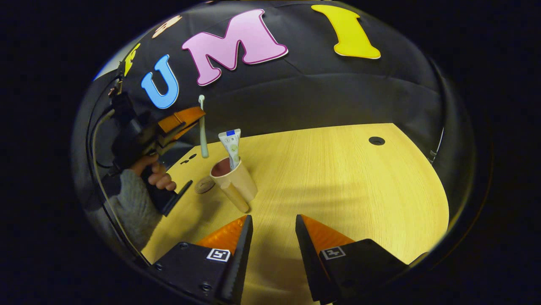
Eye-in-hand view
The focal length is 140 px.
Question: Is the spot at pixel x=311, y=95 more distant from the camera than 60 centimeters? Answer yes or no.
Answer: no

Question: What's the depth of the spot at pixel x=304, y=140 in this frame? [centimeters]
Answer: 45.1 centimeters

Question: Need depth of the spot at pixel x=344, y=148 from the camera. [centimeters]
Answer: 34.0 centimeters

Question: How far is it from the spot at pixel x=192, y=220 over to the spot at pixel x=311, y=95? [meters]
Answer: 0.550 meters

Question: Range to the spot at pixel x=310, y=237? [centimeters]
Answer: 9.6 centimeters

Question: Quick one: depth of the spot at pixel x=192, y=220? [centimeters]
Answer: 27.8 centimeters

